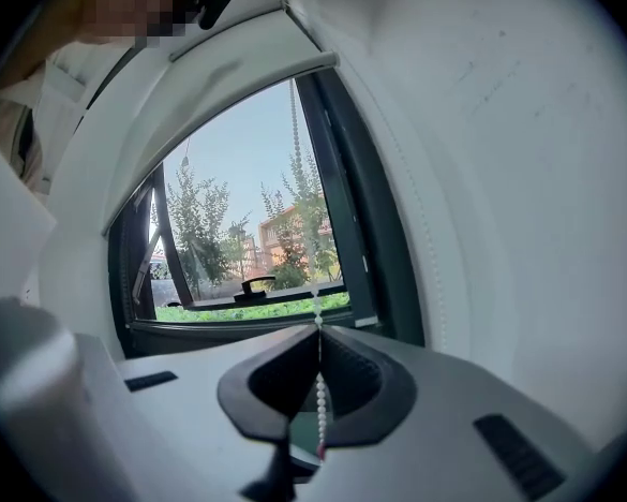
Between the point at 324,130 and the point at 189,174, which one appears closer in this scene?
the point at 324,130

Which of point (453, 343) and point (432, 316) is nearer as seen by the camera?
point (453, 343)

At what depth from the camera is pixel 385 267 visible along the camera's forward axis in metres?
0.179

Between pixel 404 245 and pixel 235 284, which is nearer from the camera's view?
pixel 404 245

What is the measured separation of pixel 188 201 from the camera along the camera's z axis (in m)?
0.510

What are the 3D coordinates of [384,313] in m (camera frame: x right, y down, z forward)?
(0.096, 0.087, 0.203)

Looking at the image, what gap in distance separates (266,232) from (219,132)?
0.412 metres

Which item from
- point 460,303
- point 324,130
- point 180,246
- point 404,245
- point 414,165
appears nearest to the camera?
point 460,303

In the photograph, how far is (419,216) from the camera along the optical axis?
137 mm

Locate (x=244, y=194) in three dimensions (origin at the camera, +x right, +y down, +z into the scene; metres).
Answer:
(-0.217, -0.176, 0.473)

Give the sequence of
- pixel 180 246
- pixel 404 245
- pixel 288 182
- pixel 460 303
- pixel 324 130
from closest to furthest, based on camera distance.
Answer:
pixel 460 303
pixel 404 245
pixel 324 130
pixel 288 182
pixel 180 246

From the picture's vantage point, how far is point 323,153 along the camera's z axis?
24.0 centimetres

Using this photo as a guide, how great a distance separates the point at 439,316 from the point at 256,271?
0.485 metres

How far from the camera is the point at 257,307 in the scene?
0.522 metres

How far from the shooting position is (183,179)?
500 millimetres

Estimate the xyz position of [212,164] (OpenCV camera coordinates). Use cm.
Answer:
(-35.5, -29.8, 47.4)

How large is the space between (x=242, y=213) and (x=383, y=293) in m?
0.460

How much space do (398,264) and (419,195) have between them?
8.1 cm

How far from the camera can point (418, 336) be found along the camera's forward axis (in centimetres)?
16.1

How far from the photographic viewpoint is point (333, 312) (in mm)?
238

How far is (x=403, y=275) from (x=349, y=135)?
0.204 metres

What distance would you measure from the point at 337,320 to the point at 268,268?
1.087ft

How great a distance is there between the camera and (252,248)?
0.497 m
